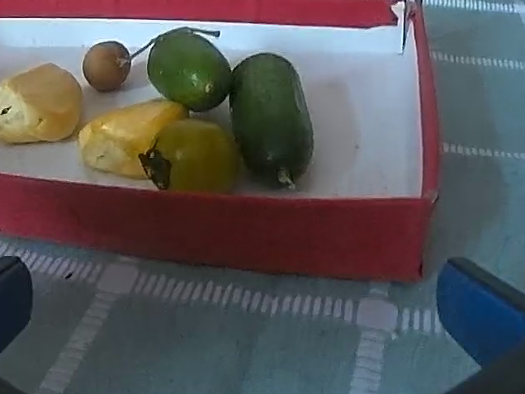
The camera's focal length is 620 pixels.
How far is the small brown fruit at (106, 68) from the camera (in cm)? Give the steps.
True span ~ 2.7 cm
Edge pixels: (106, 41), (106, 92)
Apparent span = 92 - 41 = 51 px
Depth = focal length * true span / apparent span = 620 * 2.7 / 51 = 32.8 cm
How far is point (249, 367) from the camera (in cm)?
17.3
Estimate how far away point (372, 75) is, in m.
0.33
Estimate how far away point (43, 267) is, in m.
0.21
